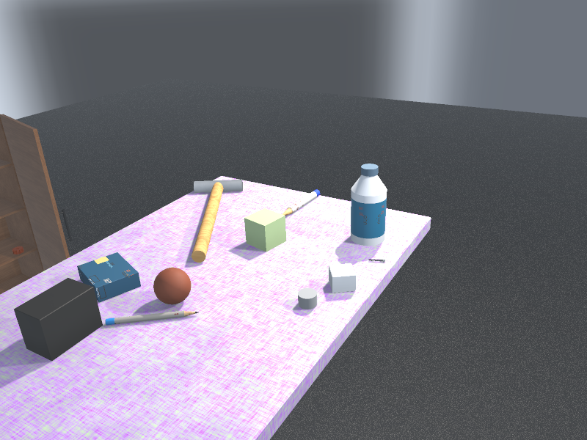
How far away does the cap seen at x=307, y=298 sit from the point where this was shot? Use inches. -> about 30.8 inches
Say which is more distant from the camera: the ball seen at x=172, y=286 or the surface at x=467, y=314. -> the surface at x=467, y=314
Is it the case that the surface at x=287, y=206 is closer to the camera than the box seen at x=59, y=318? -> no
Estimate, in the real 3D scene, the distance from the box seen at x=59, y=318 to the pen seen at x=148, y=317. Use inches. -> about 4.9 inches
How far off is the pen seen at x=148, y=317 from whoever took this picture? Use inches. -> about 30.4 inches
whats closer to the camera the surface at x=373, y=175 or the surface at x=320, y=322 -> the surface at x=320, y=322
